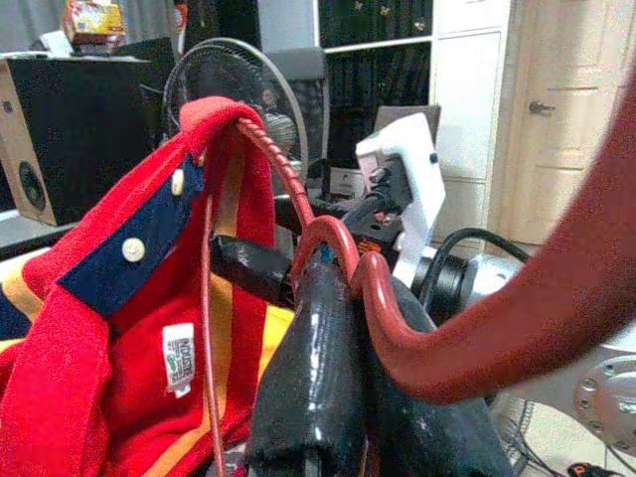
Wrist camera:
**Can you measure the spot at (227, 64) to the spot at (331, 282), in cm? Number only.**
89.4

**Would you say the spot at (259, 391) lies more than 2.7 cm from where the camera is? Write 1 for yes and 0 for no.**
1

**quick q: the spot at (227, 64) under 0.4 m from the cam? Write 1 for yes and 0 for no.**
0

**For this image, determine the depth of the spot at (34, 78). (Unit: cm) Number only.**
84.0

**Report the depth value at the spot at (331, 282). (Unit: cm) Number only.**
7.9

